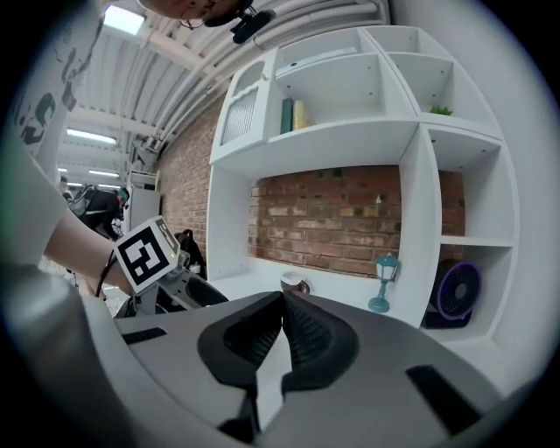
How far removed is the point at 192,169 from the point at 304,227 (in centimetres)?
149.7

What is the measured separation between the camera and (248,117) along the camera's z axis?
1.375ft

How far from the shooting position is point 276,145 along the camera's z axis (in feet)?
1.269

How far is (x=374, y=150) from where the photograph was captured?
343mm

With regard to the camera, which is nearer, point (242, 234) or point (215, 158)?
point (215, 158)

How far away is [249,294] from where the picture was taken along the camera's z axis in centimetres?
48.0

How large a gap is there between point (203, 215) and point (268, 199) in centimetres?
75.9

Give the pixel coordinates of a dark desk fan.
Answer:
(454, 294)

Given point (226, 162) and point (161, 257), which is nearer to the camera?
point (161, 257)

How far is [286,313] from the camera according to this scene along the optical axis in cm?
9.6

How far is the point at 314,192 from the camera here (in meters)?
0.631

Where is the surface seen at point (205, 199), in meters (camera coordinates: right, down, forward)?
(-0.715, -0.243, 1.136)

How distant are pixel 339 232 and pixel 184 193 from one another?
1757mm

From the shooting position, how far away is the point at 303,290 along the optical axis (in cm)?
46.4

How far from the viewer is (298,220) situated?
672 mm

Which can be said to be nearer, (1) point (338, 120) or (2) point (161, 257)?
(2) point (161, 257)

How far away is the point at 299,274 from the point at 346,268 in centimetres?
21.9

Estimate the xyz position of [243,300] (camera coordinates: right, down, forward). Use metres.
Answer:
(-0.027, 0.055, 0.086)
